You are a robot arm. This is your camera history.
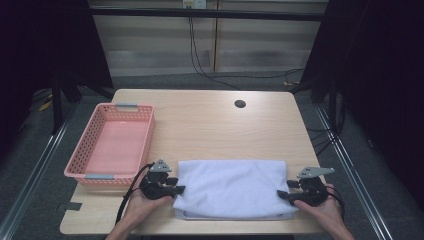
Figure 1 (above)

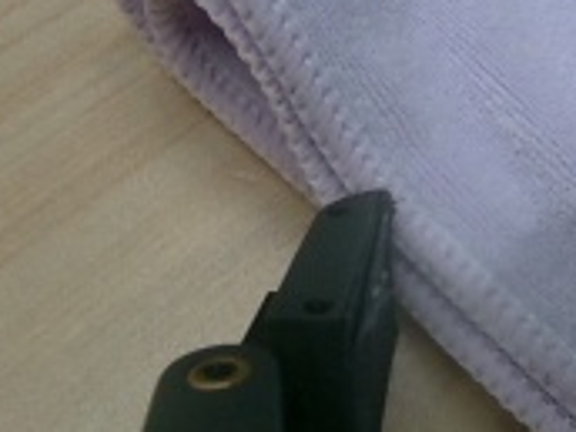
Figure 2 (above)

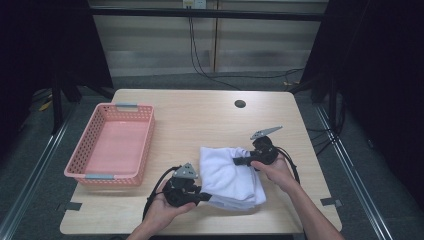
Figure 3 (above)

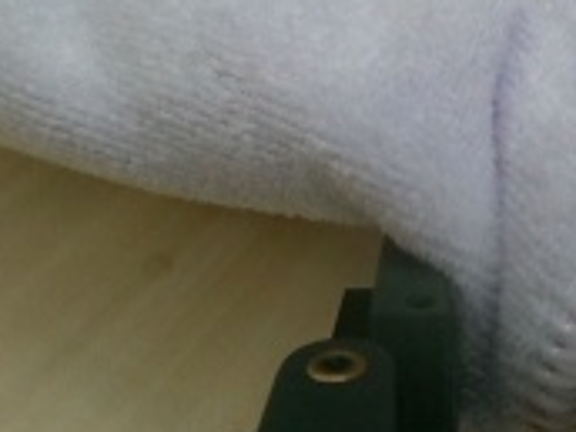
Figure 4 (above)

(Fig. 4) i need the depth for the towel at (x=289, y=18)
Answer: ~0.091 meters.
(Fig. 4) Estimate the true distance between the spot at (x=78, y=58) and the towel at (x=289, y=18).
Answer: ~0.027 meters.
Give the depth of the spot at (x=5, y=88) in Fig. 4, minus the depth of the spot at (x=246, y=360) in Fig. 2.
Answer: 0.030 meters.
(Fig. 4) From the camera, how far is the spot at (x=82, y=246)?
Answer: ~0.177 meters.
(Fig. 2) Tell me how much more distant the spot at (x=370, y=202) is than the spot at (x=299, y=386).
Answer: ~0.020 meters.
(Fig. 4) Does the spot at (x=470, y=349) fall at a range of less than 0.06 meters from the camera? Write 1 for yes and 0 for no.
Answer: 0
